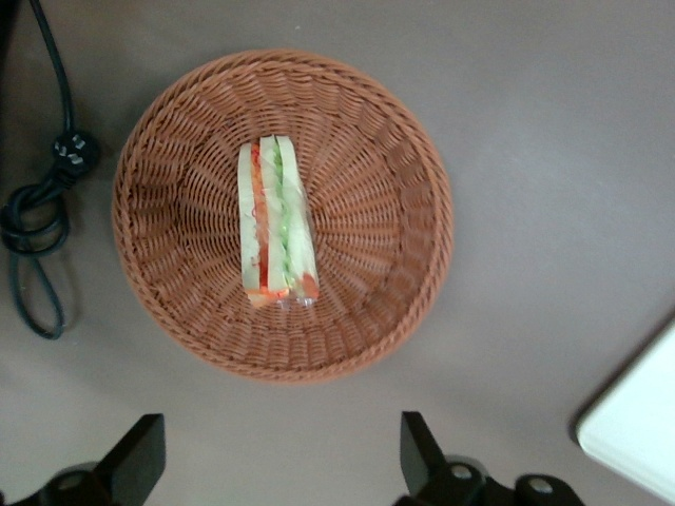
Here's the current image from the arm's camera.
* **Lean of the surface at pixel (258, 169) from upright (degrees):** 41 deg
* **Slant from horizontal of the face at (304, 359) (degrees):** 59 deg
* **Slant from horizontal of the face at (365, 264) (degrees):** 3 deg
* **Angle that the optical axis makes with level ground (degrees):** 74 deg
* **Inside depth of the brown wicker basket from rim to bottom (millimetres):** 42 mm
